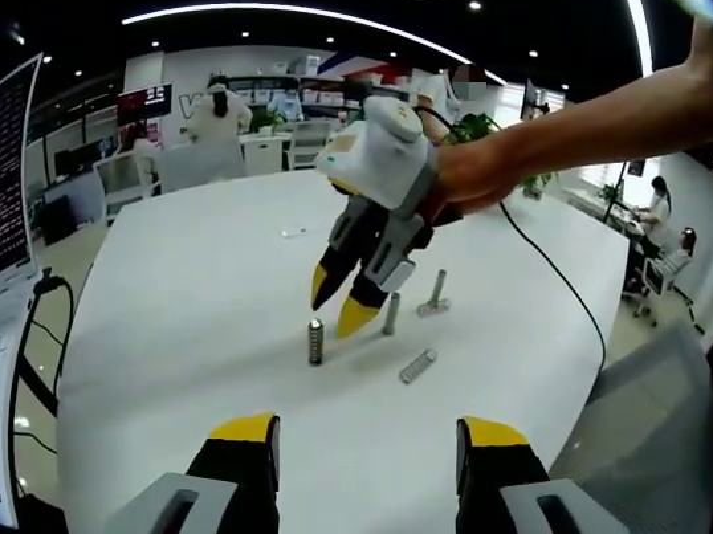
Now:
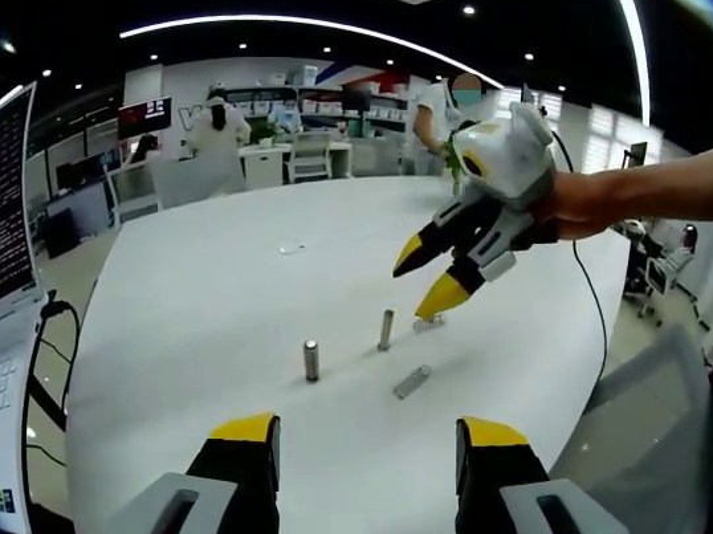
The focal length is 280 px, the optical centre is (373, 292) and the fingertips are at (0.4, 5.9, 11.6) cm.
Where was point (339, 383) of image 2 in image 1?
[343, 367]
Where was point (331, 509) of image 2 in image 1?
[333, 500]
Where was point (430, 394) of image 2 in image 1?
[435, 379]
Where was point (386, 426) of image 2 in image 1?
[389, 412]
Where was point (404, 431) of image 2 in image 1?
[409, 417]
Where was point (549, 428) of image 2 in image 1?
[553, 417]
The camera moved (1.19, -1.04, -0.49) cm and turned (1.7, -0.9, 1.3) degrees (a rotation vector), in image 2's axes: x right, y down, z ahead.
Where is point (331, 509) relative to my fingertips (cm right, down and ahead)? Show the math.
In image 1: (333, 500)
Lens distortion: too large to triangulate
Depth ~ 18.5 cm
Right of the camera ~ -3.5 cm
Down from the camera ~ 18.5 cm
From the fingertips = (right, down, depth) - fingertips = (-3.5, 18.5, 18.5) - (0.4, 5.9, 11.6) = (-3.9, 12.6, 6.9) cm
Between the fingers? no
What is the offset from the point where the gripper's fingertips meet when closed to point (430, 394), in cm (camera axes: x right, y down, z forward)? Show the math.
In image 1: (435, 379)
Lens distortion: small
With the camera's turn undone = (435, 379) rotated by (-1.7, 0.9, -1.3) degrees = (442, 387)
Parallax in x = 442 - 430 = 12 px
Pixels from centre = 442 - 373 = 69 px
Depth = (focal length * move right - pixels from centre * move ahead) / parallax = (280 * 1.19 - 69 * (-0.49)) / 12 = (333.2 - (-33.81)) / 12 = 367.01 / 12 = 30.6 cm
Right of the camera ~ 6.6 cm
Down from the camera ~ 11.8 cm
From the fingertips = (right, down, depth) - fingertips = (6.6, 11.8, 30.6) - (0.4, 5.9, 11.6) = (6.2, 5.9, 19.0) cm
Between the fingers? no
